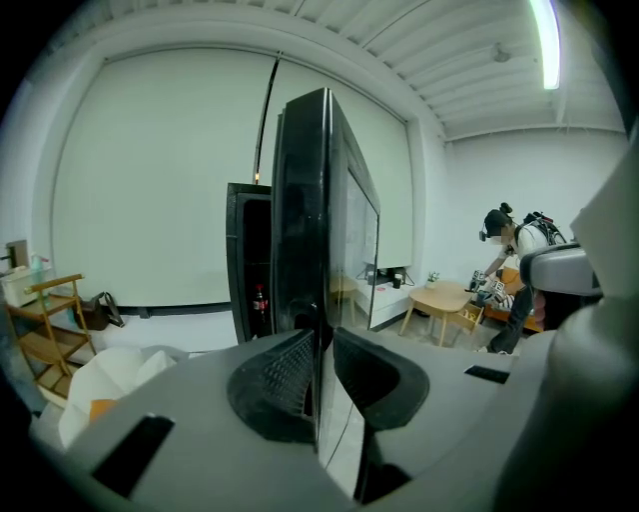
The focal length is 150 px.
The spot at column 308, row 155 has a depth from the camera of ninety-seven millimetres.
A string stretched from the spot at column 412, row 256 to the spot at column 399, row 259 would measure two hundred fifty-one millimetres.
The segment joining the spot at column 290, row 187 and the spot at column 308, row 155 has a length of twenty-seven millimetres.
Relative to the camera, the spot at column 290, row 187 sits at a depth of one hundred one millimetres.
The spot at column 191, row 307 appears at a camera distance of seven hundred seventy-one millimetres.
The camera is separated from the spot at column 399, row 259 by one thousand six hundred one millimetres.
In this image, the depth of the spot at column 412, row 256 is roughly one thousand six hundred eighty-eight millimetres.
